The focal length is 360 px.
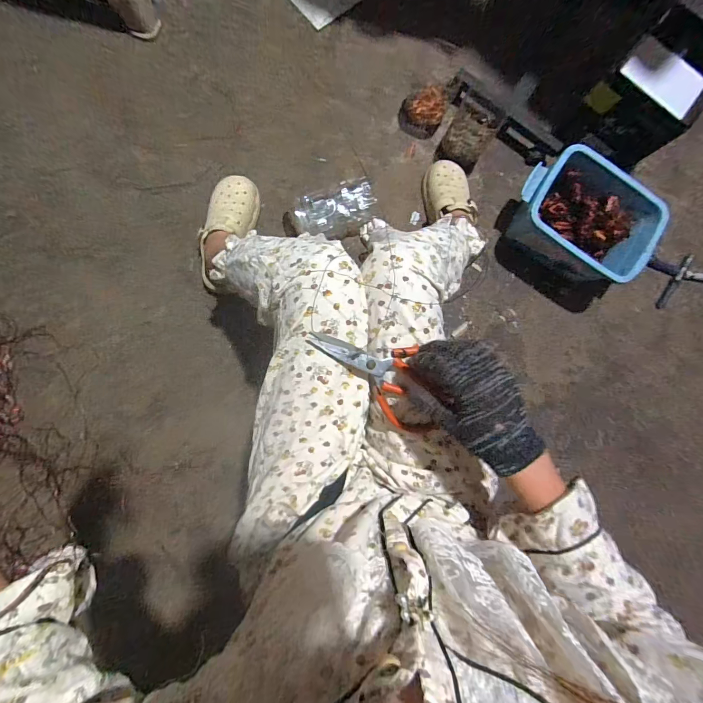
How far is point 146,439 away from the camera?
2.770 ft

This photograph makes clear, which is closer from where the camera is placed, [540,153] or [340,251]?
[340,251]

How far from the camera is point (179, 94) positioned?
2.671 feet

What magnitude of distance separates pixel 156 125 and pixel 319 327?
71.7 cm

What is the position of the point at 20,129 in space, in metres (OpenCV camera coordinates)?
(-0.681, -0.456, 0.746)

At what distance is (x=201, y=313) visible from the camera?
85.2 cm

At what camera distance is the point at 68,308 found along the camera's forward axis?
0.78 meters

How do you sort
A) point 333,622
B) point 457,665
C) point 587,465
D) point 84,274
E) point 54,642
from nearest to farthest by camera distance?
point 457,665 < point 333,622 < point 54,642 < point 84,274 < point 587,465

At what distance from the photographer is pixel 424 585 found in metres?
0.28

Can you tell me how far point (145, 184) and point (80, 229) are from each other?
0.17m

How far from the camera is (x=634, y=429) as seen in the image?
881mm

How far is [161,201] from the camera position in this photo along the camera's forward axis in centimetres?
82.6

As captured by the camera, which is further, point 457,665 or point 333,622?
point 333,622

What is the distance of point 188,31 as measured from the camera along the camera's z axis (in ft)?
2.67

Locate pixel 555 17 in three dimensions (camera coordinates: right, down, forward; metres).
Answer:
(0.406, -0.665, 0.721)

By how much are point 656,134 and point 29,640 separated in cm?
115.7

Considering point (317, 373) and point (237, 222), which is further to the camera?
point (237, 222)

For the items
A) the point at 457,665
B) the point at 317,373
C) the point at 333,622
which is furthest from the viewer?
the point at 317,373

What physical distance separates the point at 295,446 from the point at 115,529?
0.66 meters

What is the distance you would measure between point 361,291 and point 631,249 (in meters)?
0.65

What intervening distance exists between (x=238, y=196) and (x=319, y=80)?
35.6 centimetres

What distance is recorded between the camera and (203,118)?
82.8 centimetres

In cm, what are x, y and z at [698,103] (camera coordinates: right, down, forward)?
(62.3, -44.6, 65.2)
